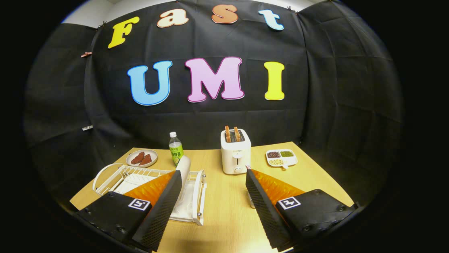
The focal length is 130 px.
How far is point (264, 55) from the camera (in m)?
0.744
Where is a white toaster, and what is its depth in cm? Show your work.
Position in the image: (237, 148)
Edges: (221, 152), (250, 150)
Size in pixels = sqrt((250 - 221)**2 + (152 - 150)**2) = 29 px
Real size ~ 11.5 cm
Depth = focal length * real size / size in pixels = 130 * 11.5 / 29 = 51.6 cm
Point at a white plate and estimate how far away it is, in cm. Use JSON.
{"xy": [149, 152], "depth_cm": 73.8}
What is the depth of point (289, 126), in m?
0.885
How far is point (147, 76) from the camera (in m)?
0.723
